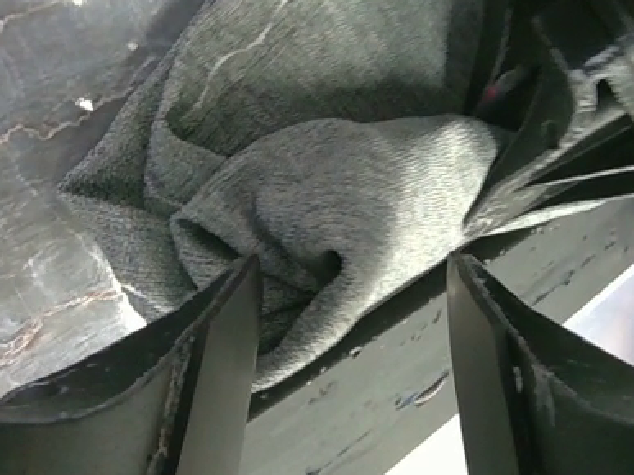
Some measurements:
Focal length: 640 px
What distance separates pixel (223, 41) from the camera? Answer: Its depth is about 16.2cm.
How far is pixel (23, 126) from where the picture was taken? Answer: 14.2cm, roughly.
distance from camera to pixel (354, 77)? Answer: 19.6cm, roughly.
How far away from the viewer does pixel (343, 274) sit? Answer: That's 19.5cm.
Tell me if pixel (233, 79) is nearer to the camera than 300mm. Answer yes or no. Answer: yes
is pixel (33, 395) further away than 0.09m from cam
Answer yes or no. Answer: no
